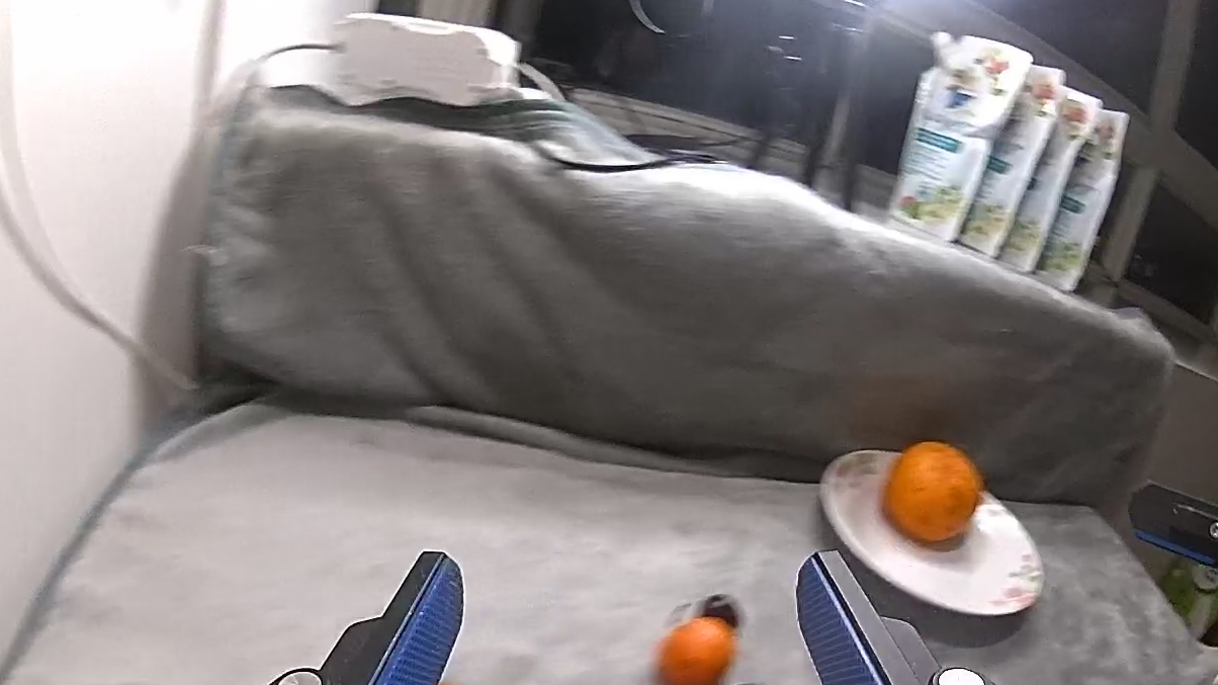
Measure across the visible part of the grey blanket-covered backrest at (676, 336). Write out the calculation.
True size ≈ 19.6 cm
Edges: (656, 449), (709, 165)
Size in pixels = √((709 - 656)² + (449 - 165)²) = 289 px
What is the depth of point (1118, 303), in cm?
124.3
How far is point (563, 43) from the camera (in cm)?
100.3
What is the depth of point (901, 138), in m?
1.097
